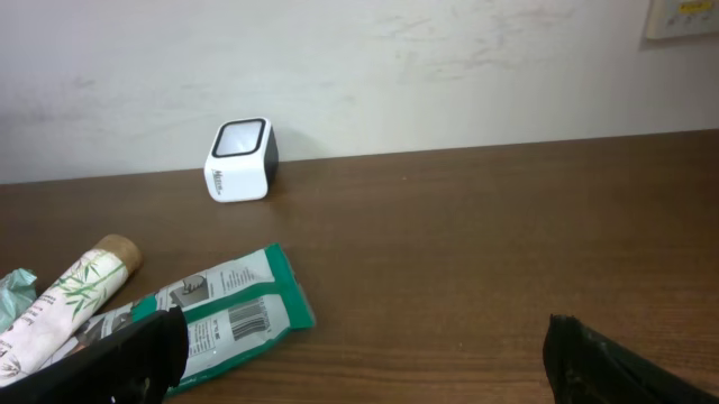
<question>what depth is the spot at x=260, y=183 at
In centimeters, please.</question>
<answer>52.1 centimeters</answer>
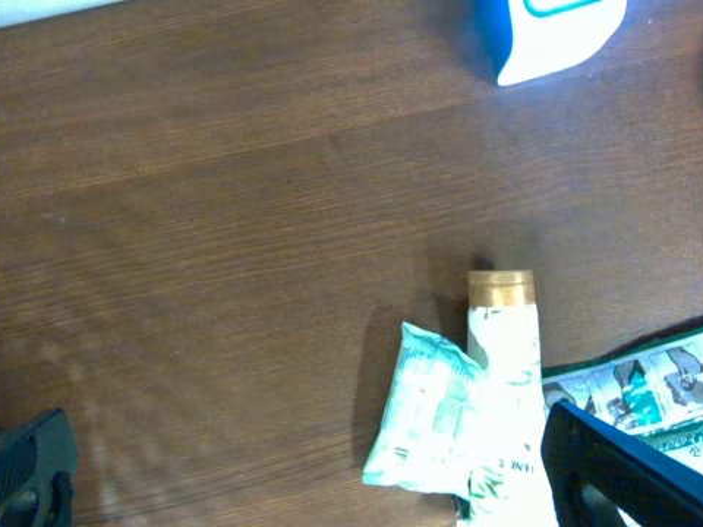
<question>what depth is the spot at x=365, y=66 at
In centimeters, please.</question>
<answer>40.9 centimeters</answer>
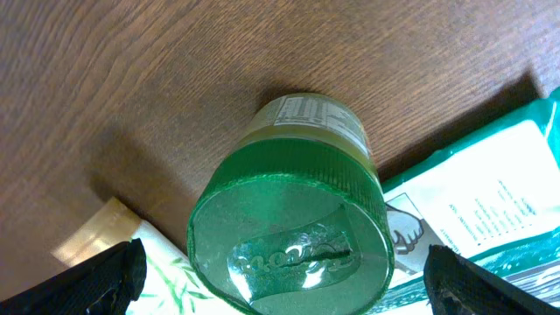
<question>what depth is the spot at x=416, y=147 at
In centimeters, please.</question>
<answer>15.1 centimeters</answer>
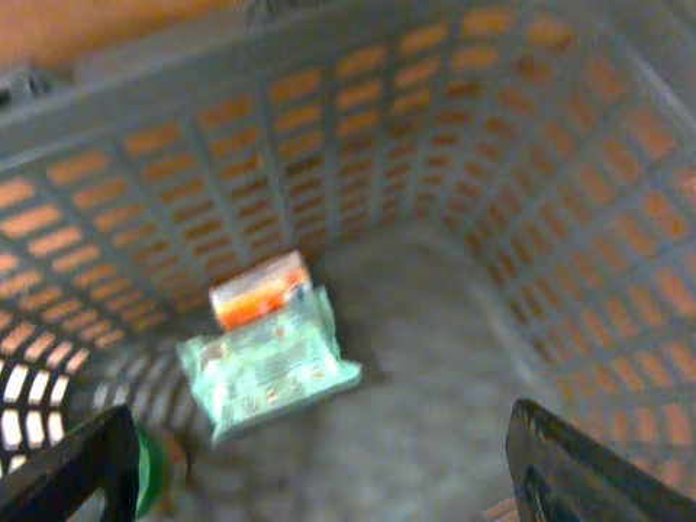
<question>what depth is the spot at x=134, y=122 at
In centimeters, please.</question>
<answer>20.2 centimeters</answer>
